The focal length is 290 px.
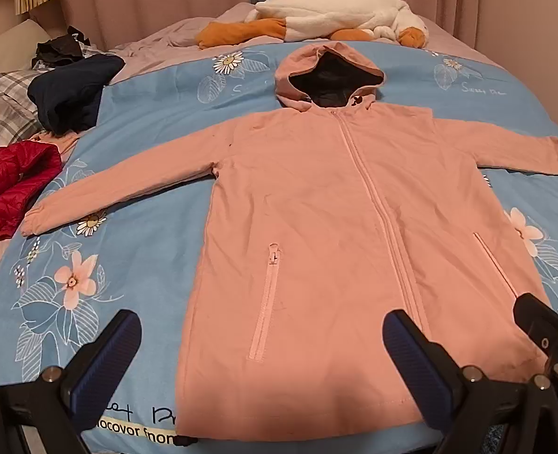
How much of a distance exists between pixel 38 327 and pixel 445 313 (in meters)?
0.436

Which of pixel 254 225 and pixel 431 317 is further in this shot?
pixel 254 225

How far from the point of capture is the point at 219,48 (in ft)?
2.176

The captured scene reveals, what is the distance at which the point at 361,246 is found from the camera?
283 millimetres

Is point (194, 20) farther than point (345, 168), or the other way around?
point (194, 20)

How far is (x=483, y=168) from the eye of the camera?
14.29 inches

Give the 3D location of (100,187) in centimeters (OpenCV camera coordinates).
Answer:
(-27.1, -6.2, 38.2)

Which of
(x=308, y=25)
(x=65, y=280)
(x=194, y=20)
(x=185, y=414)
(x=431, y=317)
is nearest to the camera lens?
(x=185, y=414)

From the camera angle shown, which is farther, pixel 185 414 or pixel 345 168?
pixel 345 168

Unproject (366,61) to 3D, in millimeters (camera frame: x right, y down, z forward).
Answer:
(178, -327, 492)

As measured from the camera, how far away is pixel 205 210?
34.5 centimetres

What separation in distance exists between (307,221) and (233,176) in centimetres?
11.9

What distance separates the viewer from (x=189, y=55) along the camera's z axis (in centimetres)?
62.0

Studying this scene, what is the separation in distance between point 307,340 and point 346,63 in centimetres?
49.5

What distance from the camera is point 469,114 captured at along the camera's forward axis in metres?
0.481

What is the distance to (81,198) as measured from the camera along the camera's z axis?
371 millimetres

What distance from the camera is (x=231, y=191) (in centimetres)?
35.1

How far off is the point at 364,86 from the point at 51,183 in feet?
2.032

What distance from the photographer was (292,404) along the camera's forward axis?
0.635 feet

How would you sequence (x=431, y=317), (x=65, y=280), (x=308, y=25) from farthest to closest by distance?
(x=308, y=25) > (x=65, y=280) > (x=431, y=317)

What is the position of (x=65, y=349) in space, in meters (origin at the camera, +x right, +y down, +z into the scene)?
(-0.224, 0.129, 0.225)

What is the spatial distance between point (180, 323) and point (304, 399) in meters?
0.133

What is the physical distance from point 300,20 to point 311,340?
73.9 cm
